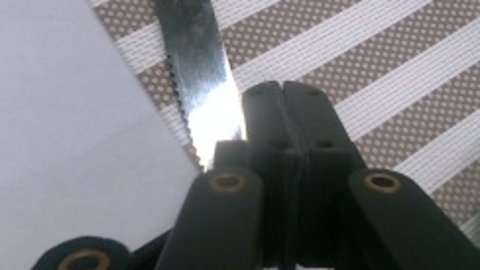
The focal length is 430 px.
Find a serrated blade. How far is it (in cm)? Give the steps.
Location: (197, 52)
Opposite edges: (165, 48), (218, 32)
Size in the image = sqrt((218 - 165)^2 + (48 - 32)^2) = 55 px
Real size ≈ 1.5 cm
Depth = focal length * real size / size in the image = 430 * 1.5 / 55 = 11.7 cm
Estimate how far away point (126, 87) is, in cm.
10.9
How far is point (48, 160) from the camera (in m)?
0.103
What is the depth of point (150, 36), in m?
0.113
